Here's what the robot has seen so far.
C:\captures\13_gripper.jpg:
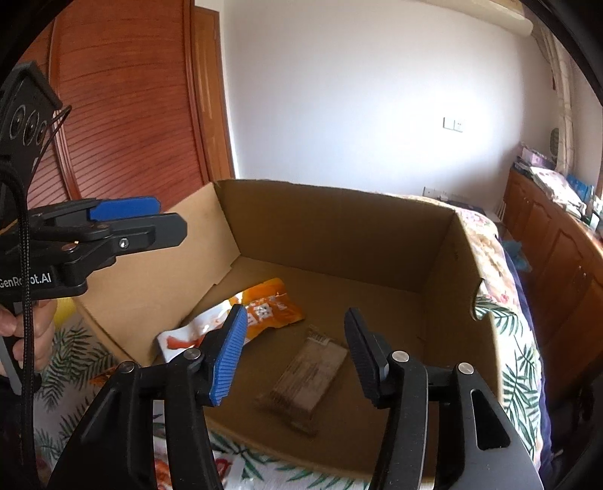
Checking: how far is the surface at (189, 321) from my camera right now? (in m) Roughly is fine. approx. 0.26m
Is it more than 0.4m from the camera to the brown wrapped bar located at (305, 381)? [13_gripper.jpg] no
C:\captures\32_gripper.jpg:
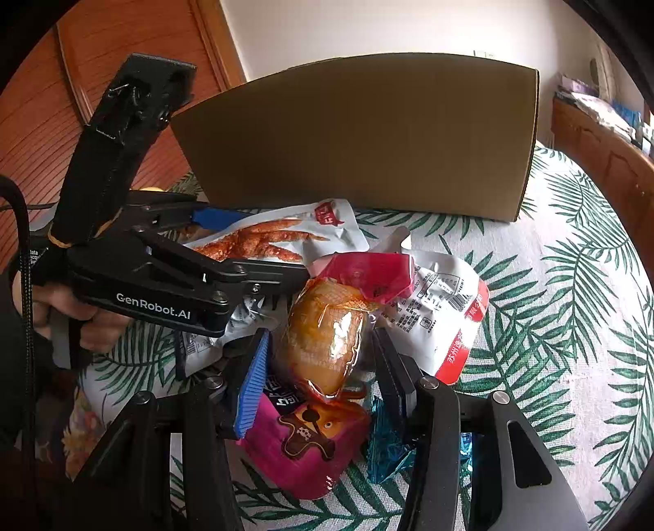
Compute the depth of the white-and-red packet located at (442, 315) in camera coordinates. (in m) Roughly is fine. approx. 0.11m
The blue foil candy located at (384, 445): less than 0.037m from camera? no
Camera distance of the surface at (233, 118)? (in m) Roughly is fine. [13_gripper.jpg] approx. 1.90m
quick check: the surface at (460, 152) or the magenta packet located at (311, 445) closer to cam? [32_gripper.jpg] the magenta packet located at (311, 445)
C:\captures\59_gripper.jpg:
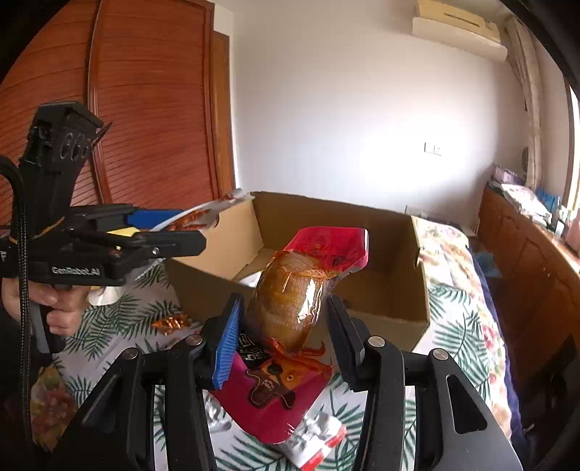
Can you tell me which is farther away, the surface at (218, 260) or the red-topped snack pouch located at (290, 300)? the surface at (218, 260)
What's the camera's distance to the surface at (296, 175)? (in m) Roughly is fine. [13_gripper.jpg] approx. 2.04m
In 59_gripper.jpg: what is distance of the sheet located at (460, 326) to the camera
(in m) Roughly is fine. approx. 0.26m
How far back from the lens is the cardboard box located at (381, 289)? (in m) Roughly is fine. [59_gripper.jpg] approx. 0.35m
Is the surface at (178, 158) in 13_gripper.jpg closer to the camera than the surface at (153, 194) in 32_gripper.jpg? no
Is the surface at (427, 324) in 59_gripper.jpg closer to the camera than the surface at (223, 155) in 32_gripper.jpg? yes
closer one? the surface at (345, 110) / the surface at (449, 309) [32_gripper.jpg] the surface at (449, 309)
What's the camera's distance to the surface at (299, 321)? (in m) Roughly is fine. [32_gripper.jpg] approx. 0.11m
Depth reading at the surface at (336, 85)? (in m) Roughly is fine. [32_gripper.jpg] approx. 0.13m
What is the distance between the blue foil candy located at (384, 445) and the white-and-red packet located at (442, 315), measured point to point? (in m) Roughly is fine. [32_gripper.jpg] approx. 0.07m
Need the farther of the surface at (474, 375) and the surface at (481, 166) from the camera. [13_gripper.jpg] the surface at (481, 166)
